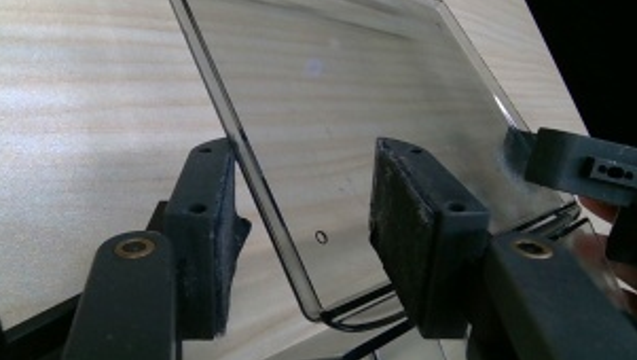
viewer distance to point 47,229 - 10 centimeters
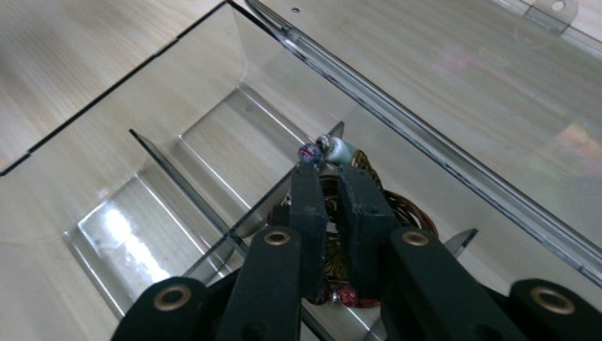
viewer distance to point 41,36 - 18 centimeters
